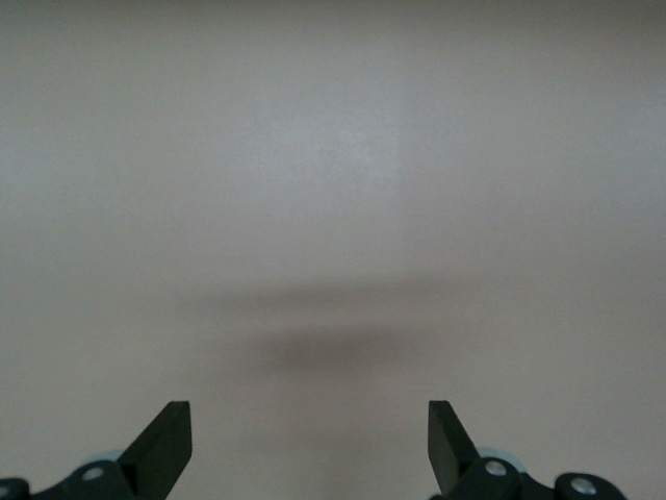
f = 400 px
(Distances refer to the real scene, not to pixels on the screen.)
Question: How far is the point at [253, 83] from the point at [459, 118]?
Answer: About 11.2 inches, straight-line.

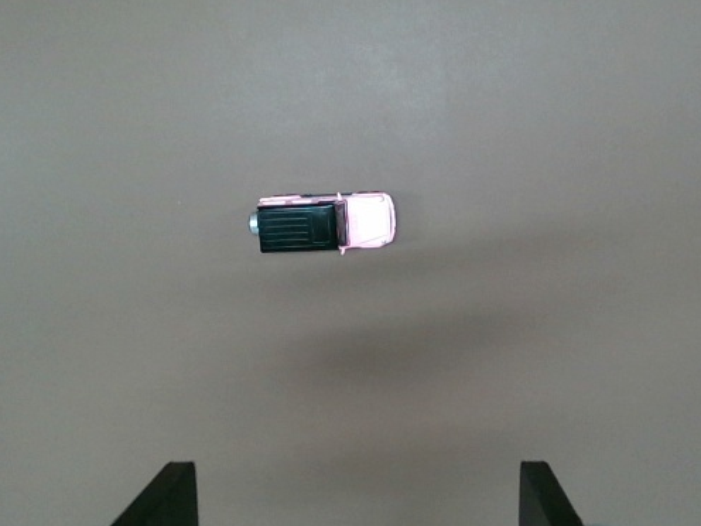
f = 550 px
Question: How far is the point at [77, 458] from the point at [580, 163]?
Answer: About 23.9 inches, straight-line.

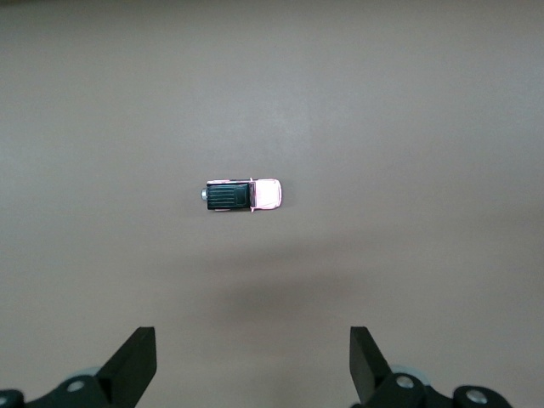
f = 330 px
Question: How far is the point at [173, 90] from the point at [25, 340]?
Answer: About 21.3 inches, straight-line.

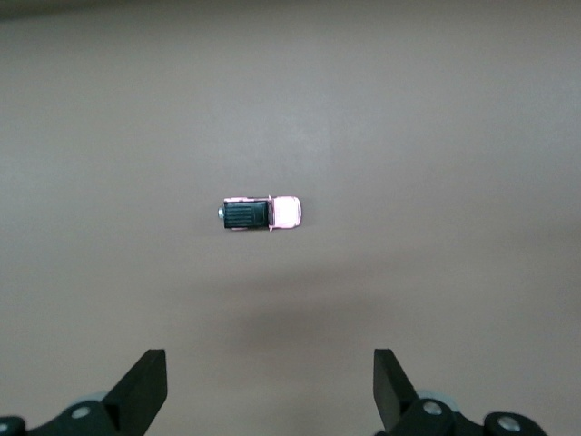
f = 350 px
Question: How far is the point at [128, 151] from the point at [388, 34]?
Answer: About 18.7 inches, straight-line.

